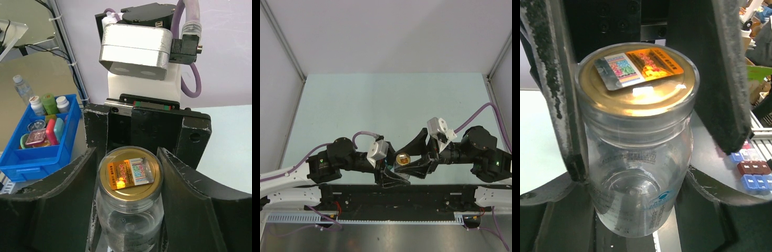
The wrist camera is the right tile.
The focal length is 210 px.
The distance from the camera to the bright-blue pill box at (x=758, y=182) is 0.563 m.
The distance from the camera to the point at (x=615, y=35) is 0.119 m.
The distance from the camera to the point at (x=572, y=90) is 0.063 m.
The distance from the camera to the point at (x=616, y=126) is 0.064 m.
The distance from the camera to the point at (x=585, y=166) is 0.070 m.
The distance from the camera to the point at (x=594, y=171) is 0.089 m.
